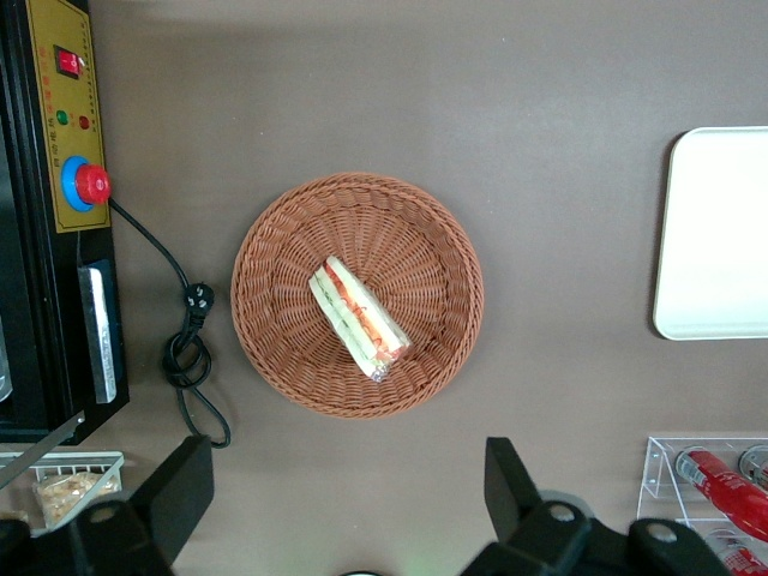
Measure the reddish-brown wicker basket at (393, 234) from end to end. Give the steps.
True span ≈ 28.9 cm
Opposite edges: (232, 295), (483, 295)
Span in the image = 483 − 232 = 251 px
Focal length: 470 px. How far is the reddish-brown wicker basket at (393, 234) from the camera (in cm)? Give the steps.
Depth = focal length × true span ÷ span in the image = 470 × 28.9 ÷ 251 = 54.1 cm
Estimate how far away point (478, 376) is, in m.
0.62
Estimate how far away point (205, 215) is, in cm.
56.7
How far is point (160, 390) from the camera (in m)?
0.62
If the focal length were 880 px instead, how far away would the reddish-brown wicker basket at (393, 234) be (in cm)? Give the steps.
Depth = focal length × true span ÷ span in the image = 880 × 28.9 ÷ 251 = 101.3 cm
